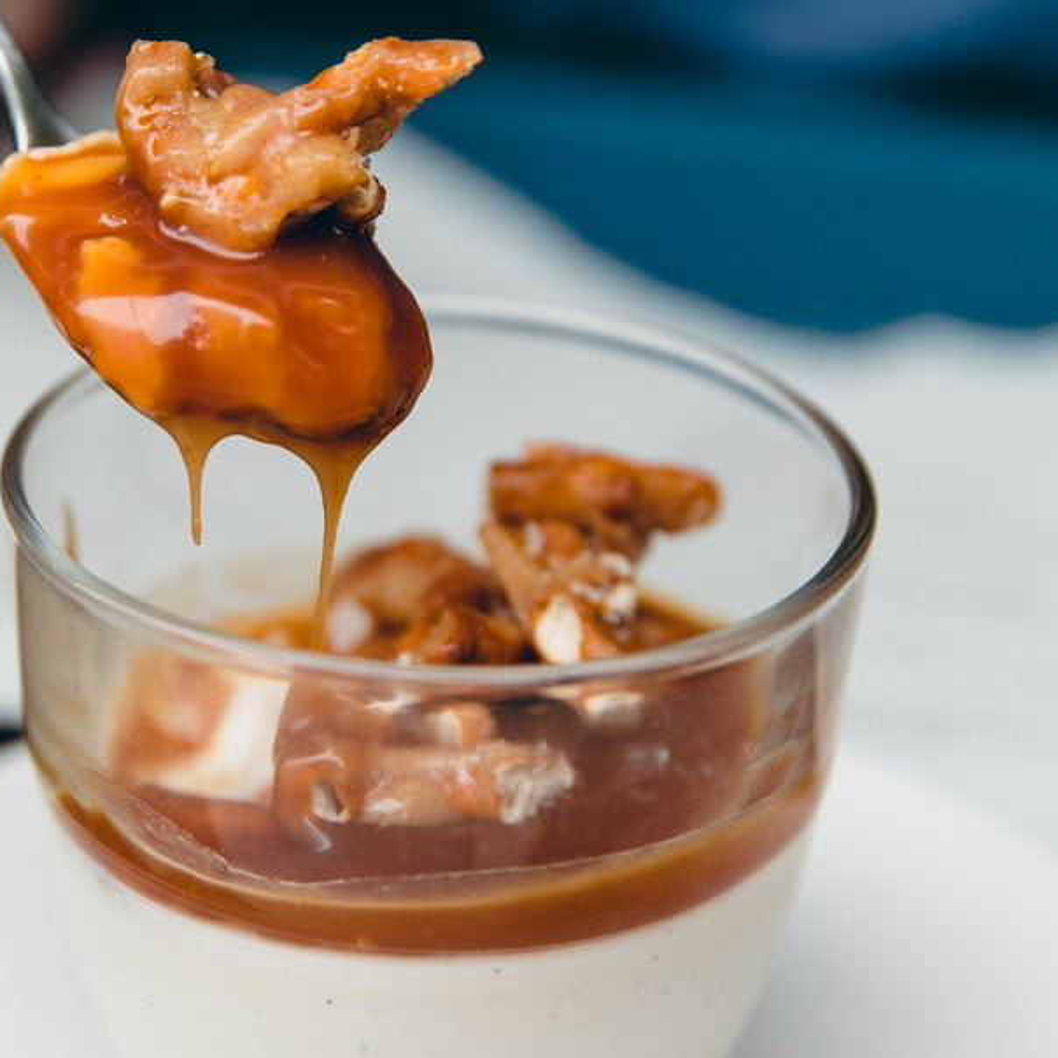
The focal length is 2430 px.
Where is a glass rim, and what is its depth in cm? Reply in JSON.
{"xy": [484, 675], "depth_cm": 21.2}
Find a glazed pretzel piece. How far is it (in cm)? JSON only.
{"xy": [272, 135], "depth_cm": 22.3}
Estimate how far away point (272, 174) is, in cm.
22.2
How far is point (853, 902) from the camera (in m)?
0.306
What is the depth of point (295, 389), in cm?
22.7
